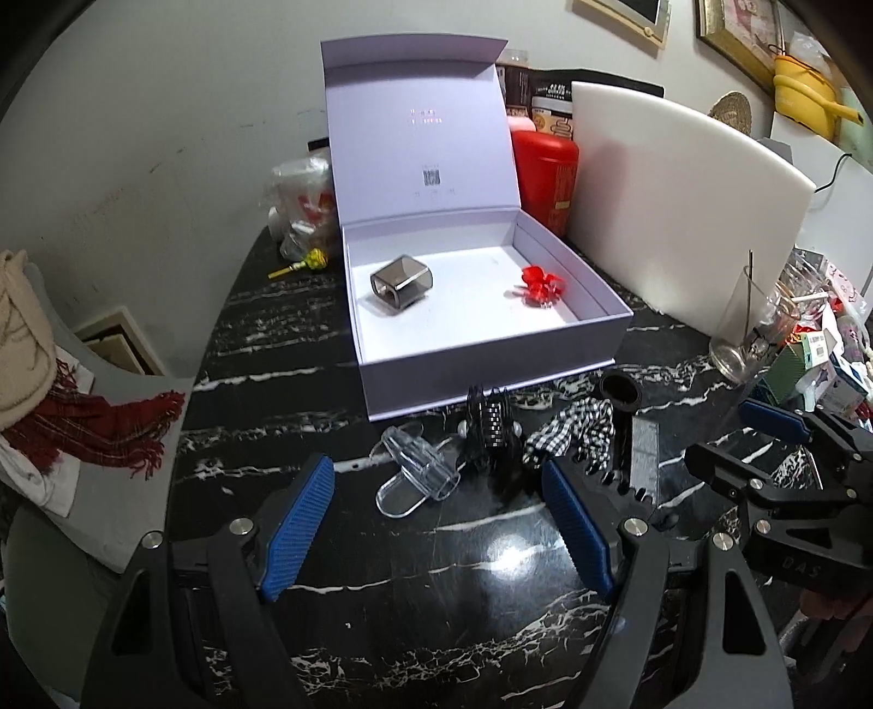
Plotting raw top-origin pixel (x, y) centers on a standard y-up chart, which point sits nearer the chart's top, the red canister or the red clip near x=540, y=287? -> the red clip
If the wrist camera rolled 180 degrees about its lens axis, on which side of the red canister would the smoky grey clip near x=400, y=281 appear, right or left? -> right
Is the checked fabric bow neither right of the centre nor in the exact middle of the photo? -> no
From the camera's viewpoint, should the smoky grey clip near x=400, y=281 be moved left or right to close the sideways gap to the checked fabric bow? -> right
